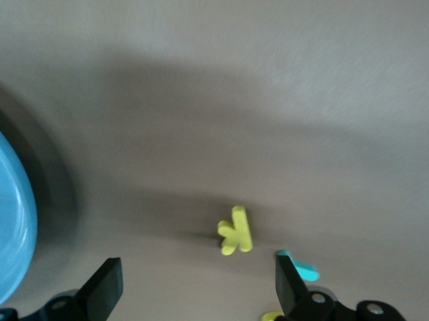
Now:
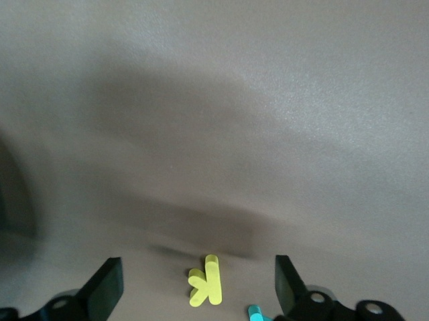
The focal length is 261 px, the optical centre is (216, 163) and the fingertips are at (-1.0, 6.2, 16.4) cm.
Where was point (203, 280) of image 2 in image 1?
[232, 229]
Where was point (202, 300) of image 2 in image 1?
[233, 248]
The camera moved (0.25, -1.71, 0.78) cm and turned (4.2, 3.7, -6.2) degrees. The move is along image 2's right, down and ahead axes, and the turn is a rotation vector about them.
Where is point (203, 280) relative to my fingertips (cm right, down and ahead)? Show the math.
Same point in image 1: (232, 229)
Lens distortion: small
Without the rotation = (232, 229) rotated by (-4.2, -3.7, 6.2) degrees = (207, 250)
Disparity in y = 250 - 280 = -30 px
Pixels from centre = 250 - 163 = 87 px
Depth = (focal length * move down - pixels from centre * move ahead) / disparity = (261 * (-1.71) - 87 * 0.78) / (-30) = (-446.31 - 67.86) / (-30) = -514.17 / (-30) = 17.1 cm
Right of the camera = (x - centre x) * depth / focal length = (203 - 216) * 17.1 / 261 = -0.9 cm
Down from the camera = (y - centre y) * depth / focal length = (280 - 163) * 17.1 / 261 = 7.7 cm
From the fingertips = (right, down, depth) - fingertips = (-0.9, 7.7, 17.1) - (-1.0, 6.2, 16.4) = (0.1, 1.5, 0.7) cm
Between the fingers? maybe
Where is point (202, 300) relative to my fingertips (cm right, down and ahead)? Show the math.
Same point in image 1: (233, 248)
Lens distortion: small
Without the rotation = (233, 248) rotated by (-4.2, -3.7, 6.2) degrees = (206, 270)
Disparity in y = 270 - 300 = -30 px
Pixels from centre = 270 - 163 = 107 px
Depth = (focal length * move down - pixels from centre * move ahead) / disparity = (261 * (-1.71) - 107 * 0.78) / (-30) = (-446.31 - 83.46) / (-30) = -529.77 / (-30) = 17.7 cm
Right of the camera = (x - centre x) * depth / focal length = (202 - 216) * 17.7 / 261 = -0.9 cm
Down from the camera = (y - centre y) * depth / focal length = (300 - 163) * 17.7 / 261 = 9.3 cm
From the fingertips = (right, down, depth) - fingertips = (-0.9, 9.3, 17.7) - (-1.0, 6.2, 16.4) = (0.1, 3.1, 1.3) cm
Between the fingers? no
